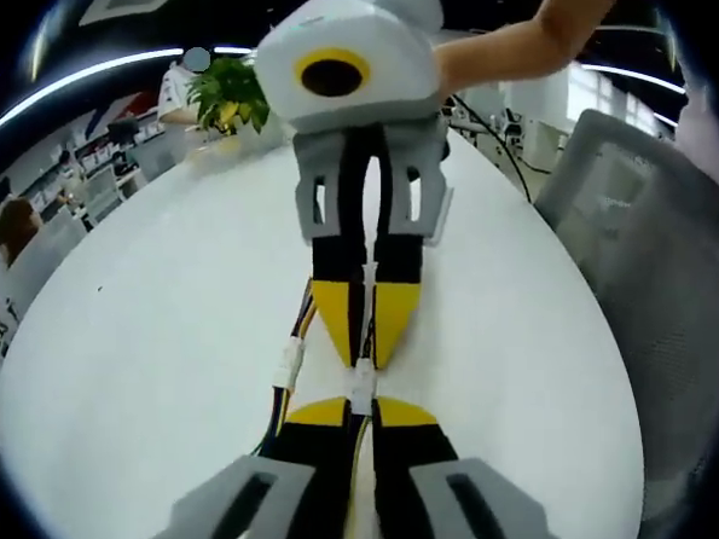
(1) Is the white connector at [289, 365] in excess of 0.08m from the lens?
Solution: yep
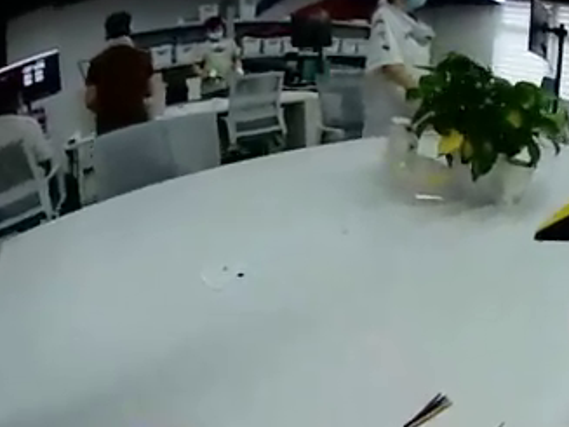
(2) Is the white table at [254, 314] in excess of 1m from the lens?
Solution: nope
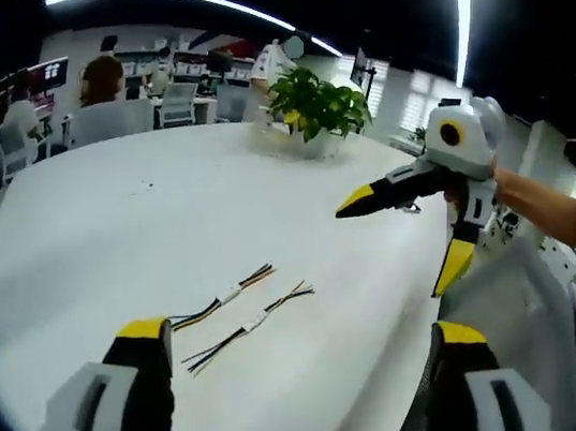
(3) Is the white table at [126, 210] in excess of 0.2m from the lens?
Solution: yep
